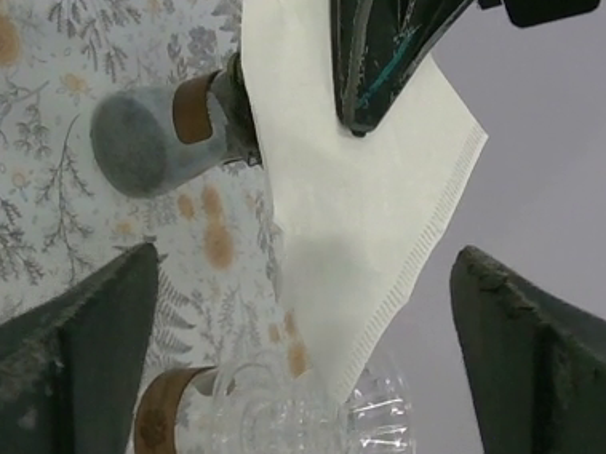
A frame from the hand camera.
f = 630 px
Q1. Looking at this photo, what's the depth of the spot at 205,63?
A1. 621 mm

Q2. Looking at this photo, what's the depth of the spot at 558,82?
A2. 687 mm

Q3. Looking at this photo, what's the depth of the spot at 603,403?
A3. 75 mm

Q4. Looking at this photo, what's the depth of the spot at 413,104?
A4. 197 mm

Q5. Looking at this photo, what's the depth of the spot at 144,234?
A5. 508 mm

